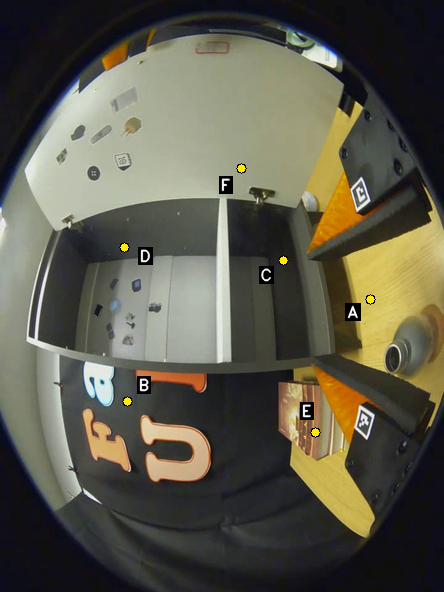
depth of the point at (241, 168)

About 32.4 cm.

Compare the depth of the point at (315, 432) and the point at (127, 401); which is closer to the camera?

The point at (315, 432).

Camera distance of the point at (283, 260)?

About 51.1 cm.

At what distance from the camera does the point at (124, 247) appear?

About 57.8 cm.

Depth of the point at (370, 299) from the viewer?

About 30.5 cm.

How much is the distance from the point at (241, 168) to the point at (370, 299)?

About 39.7 cm.

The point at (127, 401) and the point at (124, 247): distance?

About 58.5 cm.

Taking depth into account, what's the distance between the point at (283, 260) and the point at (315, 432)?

About 43.8 cm.

